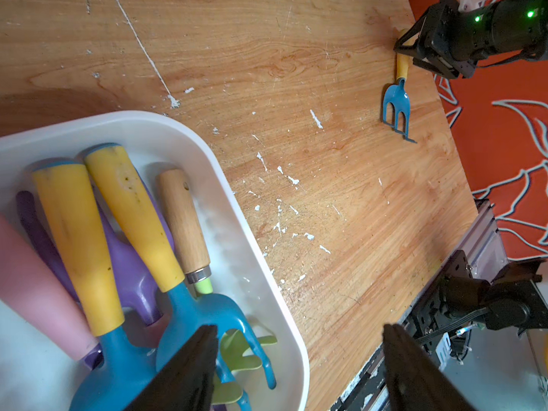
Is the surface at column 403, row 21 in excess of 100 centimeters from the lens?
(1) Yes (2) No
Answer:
(2) No
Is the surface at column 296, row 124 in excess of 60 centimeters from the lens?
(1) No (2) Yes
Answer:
(1) No
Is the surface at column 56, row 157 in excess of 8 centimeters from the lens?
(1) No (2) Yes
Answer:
(2) Yes
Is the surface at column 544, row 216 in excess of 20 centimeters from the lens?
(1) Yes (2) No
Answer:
(1) Yes
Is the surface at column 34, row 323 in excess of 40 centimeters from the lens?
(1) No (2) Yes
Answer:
(1) No
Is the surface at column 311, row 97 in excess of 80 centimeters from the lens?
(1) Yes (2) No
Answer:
(2) No
